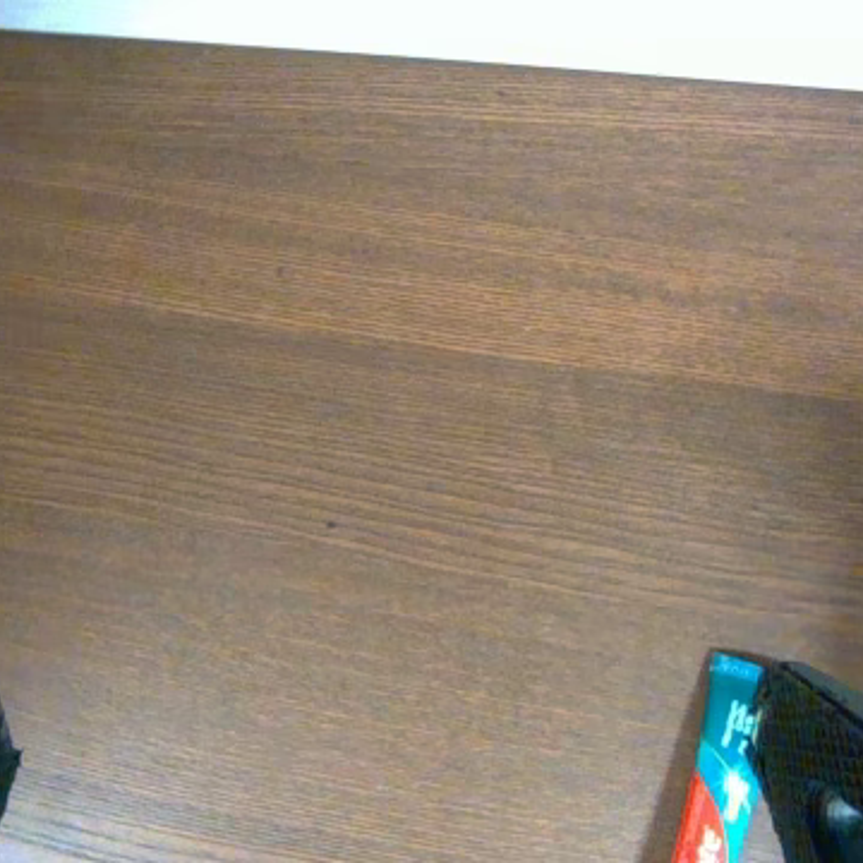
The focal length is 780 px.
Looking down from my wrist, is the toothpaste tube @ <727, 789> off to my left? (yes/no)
no

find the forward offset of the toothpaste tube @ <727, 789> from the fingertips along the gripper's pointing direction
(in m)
around 0.153 m

